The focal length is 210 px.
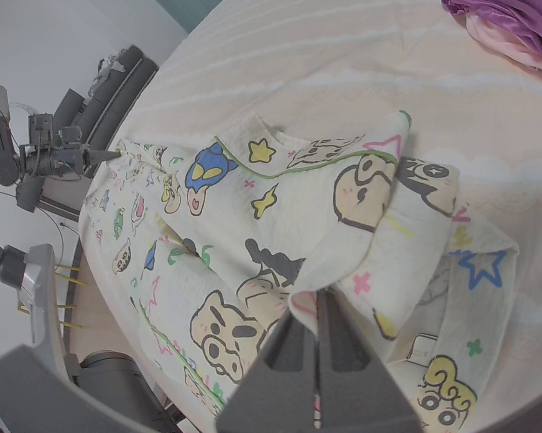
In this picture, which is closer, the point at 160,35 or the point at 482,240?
the point at 482,240

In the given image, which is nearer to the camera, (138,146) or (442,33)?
(442,33)

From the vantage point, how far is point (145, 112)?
457 mm

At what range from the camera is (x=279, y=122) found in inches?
7.07

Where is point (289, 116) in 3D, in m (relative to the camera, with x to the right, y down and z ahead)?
(0.015, -0.089, 0.175)

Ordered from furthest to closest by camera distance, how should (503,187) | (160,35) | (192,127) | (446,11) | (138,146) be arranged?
(160,35) → (138,146) → (192,127) → (446,11) → (503,187)

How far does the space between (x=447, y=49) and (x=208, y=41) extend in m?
0.533

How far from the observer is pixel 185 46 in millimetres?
534

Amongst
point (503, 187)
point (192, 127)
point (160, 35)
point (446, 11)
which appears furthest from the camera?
point (160, 35)

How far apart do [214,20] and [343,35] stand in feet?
1.944

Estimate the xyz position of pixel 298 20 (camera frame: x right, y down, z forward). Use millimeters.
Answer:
(29, -287, 230)

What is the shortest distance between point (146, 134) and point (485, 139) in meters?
0.496

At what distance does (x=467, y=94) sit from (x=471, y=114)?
1.9 cm

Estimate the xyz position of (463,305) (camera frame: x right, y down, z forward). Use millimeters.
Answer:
(92, 50, 76)

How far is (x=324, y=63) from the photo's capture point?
0.564 feet

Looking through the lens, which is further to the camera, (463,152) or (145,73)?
(145,73)

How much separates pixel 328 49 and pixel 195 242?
0.224 meters

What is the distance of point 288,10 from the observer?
260 millimetres

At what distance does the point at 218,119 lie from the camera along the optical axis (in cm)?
23.9

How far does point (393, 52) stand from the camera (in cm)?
13.1

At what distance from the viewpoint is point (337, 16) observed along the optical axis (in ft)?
0.612

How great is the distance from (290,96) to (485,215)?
186 mm

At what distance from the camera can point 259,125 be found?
16.2cm
